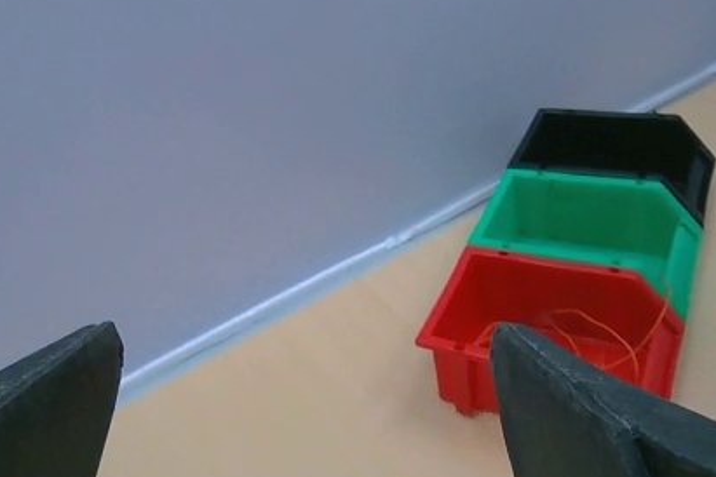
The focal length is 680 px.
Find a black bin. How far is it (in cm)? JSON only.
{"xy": [652, 147], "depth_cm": 69.7}
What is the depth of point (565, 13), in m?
0.723
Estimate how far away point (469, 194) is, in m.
0.781
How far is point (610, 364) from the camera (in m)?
0.553
